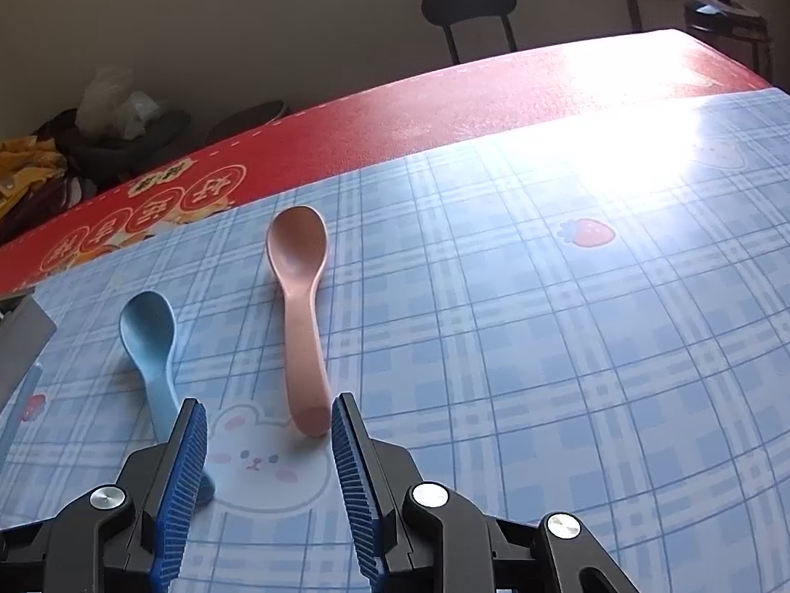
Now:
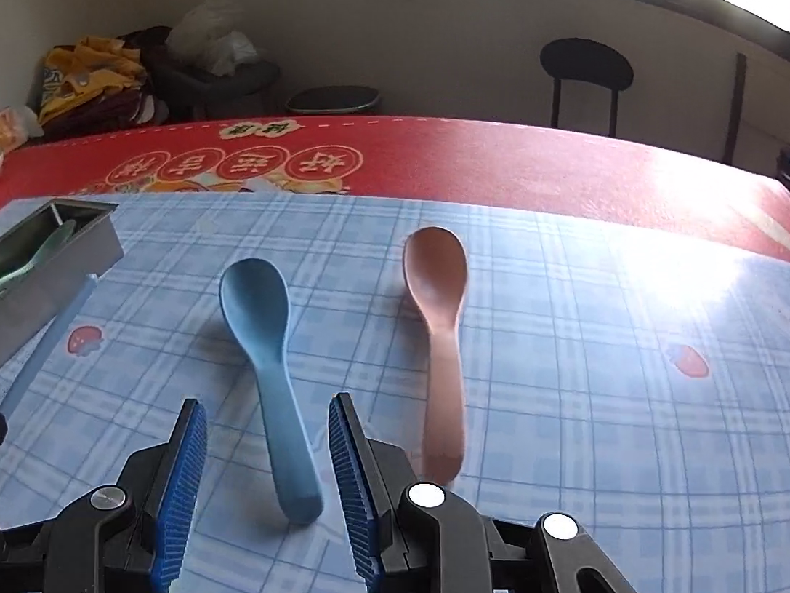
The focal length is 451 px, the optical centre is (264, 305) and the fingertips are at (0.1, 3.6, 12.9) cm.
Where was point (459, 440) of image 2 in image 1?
[321, 391]
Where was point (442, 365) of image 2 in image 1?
[297, 328]
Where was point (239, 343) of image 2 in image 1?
[139, 369]
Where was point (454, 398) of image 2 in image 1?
[310, 354]
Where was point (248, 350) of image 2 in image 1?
[143, 371]
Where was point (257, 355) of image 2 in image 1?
[149, 373]
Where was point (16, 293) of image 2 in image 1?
out of view
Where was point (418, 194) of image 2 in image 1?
[293, 184]
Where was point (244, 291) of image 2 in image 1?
[141, 324]
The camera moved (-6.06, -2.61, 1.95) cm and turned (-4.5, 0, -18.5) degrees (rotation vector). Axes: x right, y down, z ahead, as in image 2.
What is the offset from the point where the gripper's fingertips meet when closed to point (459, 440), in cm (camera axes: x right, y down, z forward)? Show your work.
Match in image 1: (321, 391)
Lens distortion: too large to triangulate
Depth ≈ 15.2 cm
Right of the camera ≈ 7.3 cm
Down from the camera ≈ 5.0 cm
From the fingertips = (right, down, depth) - fingertips = (7.3, 5.0, 15.2) - (0.1, 3.6, 12.9) = (7.2, 1.4, 2.3) cm
If I closed now, would that point be between the fingertips? no
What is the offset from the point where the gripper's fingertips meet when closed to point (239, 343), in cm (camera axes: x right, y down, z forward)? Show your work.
Match in image 1: (139, 369)
Lens distortion: small
Without the rotation = (139, 369) rotated by (4.5, 0, 18.5) degrees = (131, 291)
Parallax in x = 131 - 239 = -108 px
Pixels from centre = 131 - 264 = -133 px
Depth = (focal length * move right - pixels from centre * move ahead) / parallax = (451 * (-6.06) - (-133) * 1.95) / (-108) = (-2733.06 - (-259.35)) / (-108) = -2473.71 / (-108) = 22.9 cm
Right of the camera = (x - centre x) * depth / focal length = (239 - 264) * 22.9 / 451 = -1.3 cm
Down from the camera = (y - centre y) * depth / focal length = (343 - 305) * 22.9 / 451 = 1.9 cm
From the fingertips = (right, down, depth) - fingertips = (-1.3, 1.9, 22.9) - (0.1, 3.6, 12.9) = (-1.4, -1.7, 10.0) cm
If I closed now, would that point be between the fingertips? no
